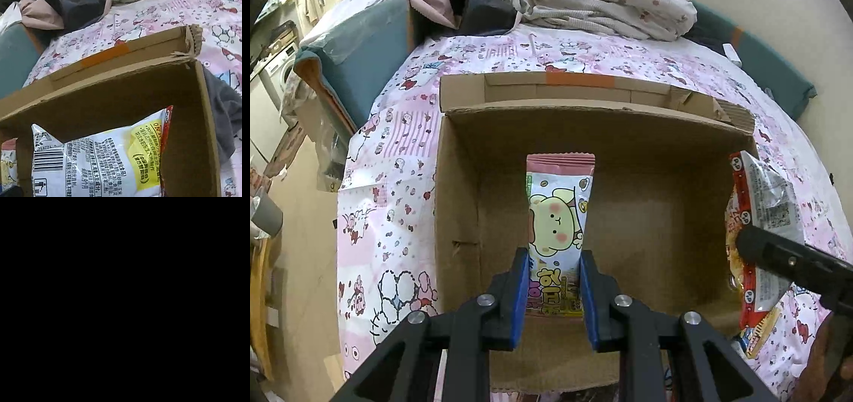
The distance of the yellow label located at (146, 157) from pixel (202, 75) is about 79 millimetres.
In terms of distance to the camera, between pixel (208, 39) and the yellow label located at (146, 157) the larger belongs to pixel (208, 39).
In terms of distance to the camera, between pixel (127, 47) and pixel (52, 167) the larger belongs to pixel (127, 47).
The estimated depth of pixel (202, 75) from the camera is 132 millimetres.
